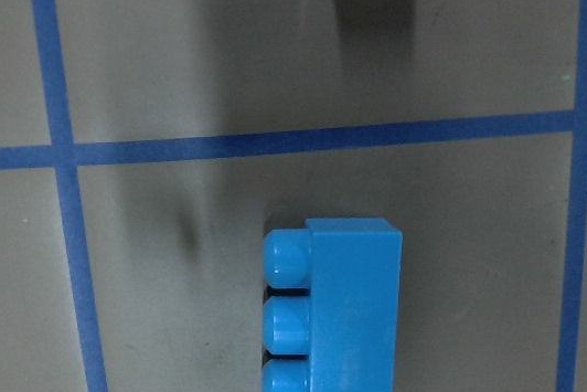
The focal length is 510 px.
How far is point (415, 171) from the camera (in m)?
0.22
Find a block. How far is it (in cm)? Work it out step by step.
Location: (328, 335)
Edges: (264, 325), (395, 326)
Span in pixels = √((395 - 264)² + (326 - 325)²) = 131 px
True span ≈ 5.1 cm
Depth = focal length × true span / span in pixels = 510 × 5.1 / 131 = 19.9 cm
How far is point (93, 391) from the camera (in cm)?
23.8
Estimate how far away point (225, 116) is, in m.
0.21
